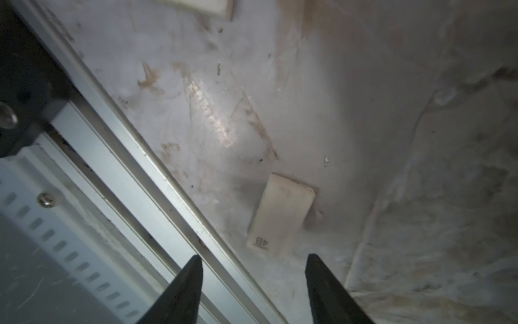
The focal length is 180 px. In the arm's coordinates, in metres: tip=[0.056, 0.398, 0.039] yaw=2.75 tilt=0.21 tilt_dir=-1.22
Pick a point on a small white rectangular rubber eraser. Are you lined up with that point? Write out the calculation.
Small white rectangular rubber eraser: pixel (281, 215)
Going straight down, the gripper lands at: (259, 247)
Gap right in the picture ≈ 0.012 m
Gap up in the picture ≈ 0.022 m
Picture right, in the arm's axes = (cos(yaw), sin(yaw)) = (cos(2.75), sin(2.75)) = (-0.924, 0.382)
Picture up, in the arm's axes = (-sin(yaw), cos(yaw)) = (-0.382, -0.924)
Move = gap right · picture right + gap up · picture up = 0.012 · (-0.924, 0.382) + 0.022 · (-0.382, -0.924) = (-0.019, -0.016) m
Goal = tip + move = (0.056, 0.398) + (-0.019, -0.016) = (0.037, 0.382) m
Distance to move = √((-0.019)² + (-0.016)²) = 0.025 m
Lined up (within 0.02 m)? 0.025 ≥ 0.02, so no
